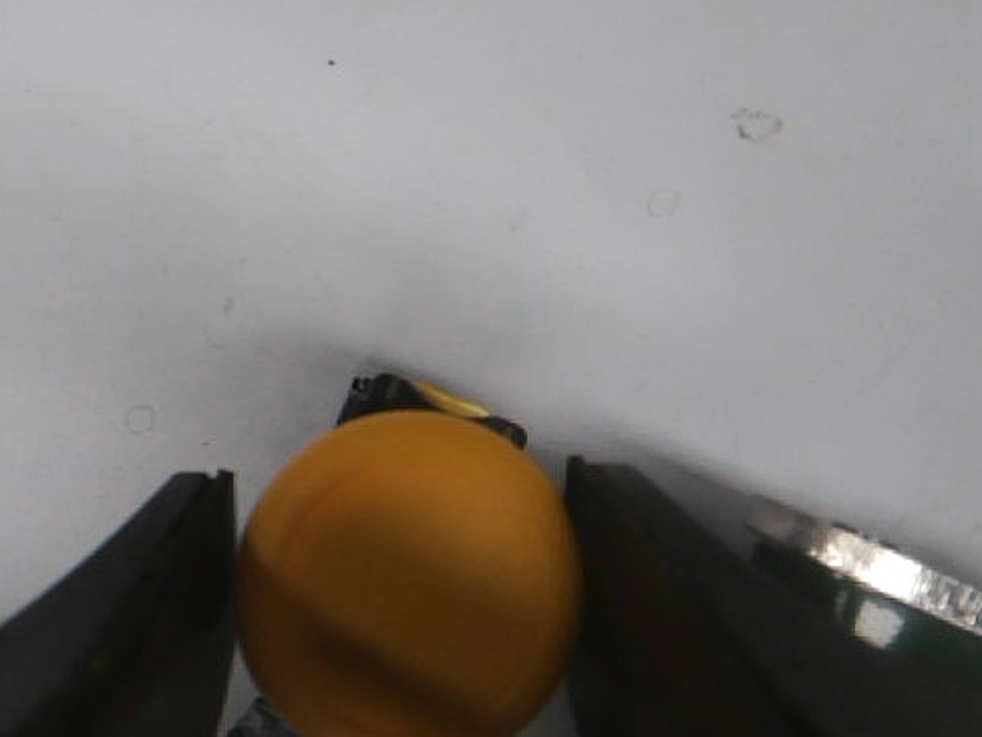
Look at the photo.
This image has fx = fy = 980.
depth to the white table at pixel x=355, y=109 (centimetres):
18.4
the yellow button at pixel x=411, y=588 width (real) (centimetres):
3.8
depth to the yellow button at pixel x=411, y=588 (centimetres):
10.6
